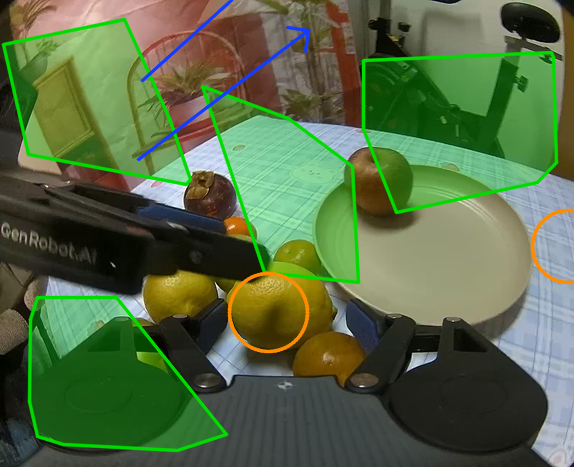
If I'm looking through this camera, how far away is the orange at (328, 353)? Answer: 128 mm or so.
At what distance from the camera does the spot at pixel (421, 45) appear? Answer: I'd estimate 952 mm.
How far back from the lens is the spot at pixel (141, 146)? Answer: 792 mm, roughly.
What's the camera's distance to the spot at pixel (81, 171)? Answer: The spot at pixel (81, 171) sits about 713 mm away.
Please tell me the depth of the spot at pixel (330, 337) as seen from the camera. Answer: 137 mm.
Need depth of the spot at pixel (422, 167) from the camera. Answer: The spot at pixel (422, 167) sits about 254 mm away.
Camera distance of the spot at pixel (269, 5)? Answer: It's about 698 mm away.
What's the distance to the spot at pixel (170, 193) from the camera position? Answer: 384 mm from the camera.
